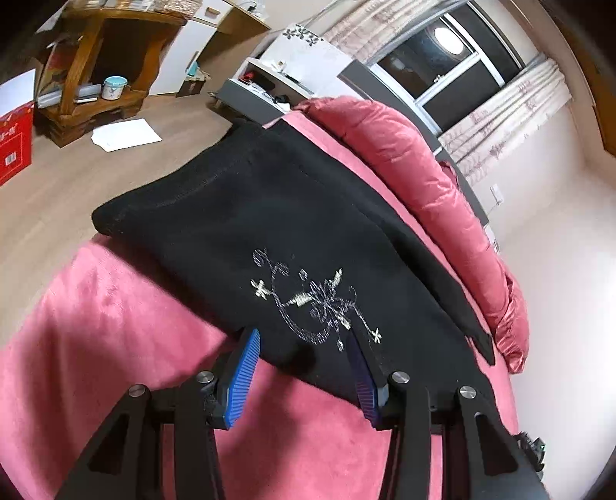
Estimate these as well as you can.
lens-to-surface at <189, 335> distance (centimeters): 10.8
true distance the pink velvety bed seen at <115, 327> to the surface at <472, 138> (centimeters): 223.3
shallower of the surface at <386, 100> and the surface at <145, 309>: surface at <145, 309>
